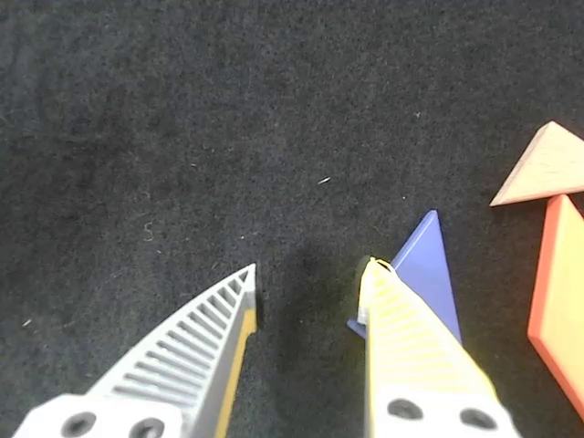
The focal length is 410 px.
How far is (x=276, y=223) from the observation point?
146mm

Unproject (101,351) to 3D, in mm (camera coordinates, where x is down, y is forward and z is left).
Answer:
(47, 142, 61)

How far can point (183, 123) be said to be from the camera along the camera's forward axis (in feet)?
0.502

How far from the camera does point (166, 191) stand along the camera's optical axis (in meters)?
0.149

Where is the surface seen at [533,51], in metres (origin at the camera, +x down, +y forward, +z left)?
(-0.060, 0.153, -0.092)

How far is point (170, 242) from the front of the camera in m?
0.147

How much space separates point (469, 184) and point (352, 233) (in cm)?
4.5

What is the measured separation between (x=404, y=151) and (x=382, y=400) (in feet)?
0.318

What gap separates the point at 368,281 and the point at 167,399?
0.203ft

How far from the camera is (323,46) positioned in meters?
0.156

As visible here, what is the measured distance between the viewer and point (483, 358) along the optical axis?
13.8 cm

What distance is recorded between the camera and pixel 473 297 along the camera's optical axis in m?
0.141

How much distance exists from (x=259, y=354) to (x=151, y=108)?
97 mm

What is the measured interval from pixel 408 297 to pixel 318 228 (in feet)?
0.150

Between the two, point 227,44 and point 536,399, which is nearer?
point 536,399

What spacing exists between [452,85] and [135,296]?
0.136 m

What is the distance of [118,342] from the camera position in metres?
0.142

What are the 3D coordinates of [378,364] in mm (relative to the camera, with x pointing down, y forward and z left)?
(32, 87, -20)

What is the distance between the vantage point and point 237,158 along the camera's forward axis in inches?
5.92
